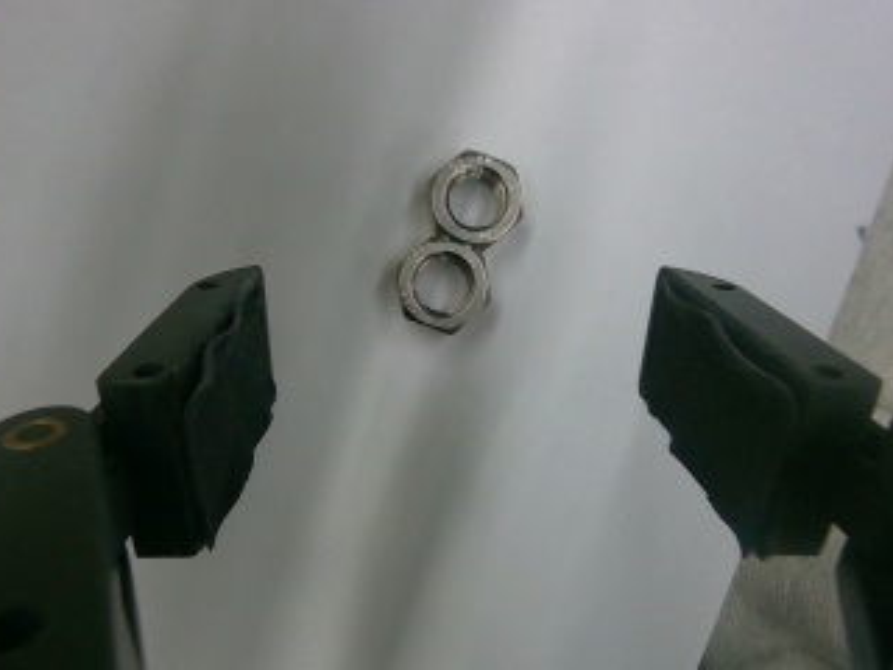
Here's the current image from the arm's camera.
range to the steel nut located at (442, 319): 14 centimetres.
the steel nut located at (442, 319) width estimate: 2 centimetres.
